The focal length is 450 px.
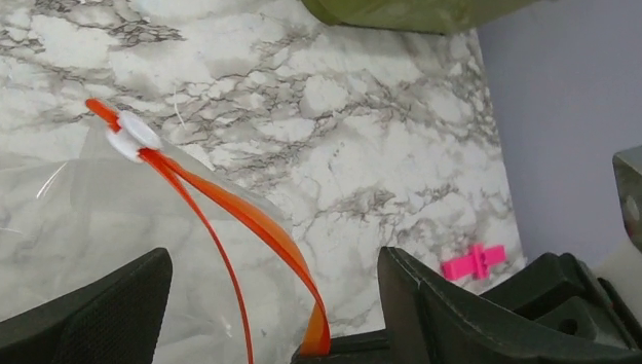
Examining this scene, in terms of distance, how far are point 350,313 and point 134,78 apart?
319 mm

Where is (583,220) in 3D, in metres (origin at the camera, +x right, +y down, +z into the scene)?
(0.415, 0.062, 0.721)

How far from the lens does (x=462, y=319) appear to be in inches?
3.40

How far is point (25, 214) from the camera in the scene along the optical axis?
30.3 cm

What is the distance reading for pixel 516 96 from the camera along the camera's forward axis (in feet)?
2.585

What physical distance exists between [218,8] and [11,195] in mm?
261

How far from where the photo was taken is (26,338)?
7.0 centimetres

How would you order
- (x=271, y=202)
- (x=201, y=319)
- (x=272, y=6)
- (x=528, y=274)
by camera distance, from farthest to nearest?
(x=272, y=6) → (x=271, y=202) → (x=201, y=319) → (x=528, y=274)

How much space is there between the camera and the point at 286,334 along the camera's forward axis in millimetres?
424

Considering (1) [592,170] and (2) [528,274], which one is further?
(1) [592,170]

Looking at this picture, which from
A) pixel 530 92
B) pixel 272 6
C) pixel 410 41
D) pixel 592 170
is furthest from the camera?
pixel 530 92

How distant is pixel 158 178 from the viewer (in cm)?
37.2

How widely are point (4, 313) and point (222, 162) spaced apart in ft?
0.682

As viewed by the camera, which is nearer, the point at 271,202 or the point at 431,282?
the point at 431,282

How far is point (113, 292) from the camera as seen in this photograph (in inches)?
3.85

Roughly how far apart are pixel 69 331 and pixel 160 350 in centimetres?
30.0

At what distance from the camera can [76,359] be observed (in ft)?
0.260

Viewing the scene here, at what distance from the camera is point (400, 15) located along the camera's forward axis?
0.550 m

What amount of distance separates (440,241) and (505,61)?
14.92 inches

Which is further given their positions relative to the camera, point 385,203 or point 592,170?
point 592,170

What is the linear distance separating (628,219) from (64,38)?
384 millimetres

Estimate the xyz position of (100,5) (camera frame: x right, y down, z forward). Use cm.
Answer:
(-18.6, -14.8, 36.8)

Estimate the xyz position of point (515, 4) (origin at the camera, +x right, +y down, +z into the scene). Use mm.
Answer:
(251, -230, 600)
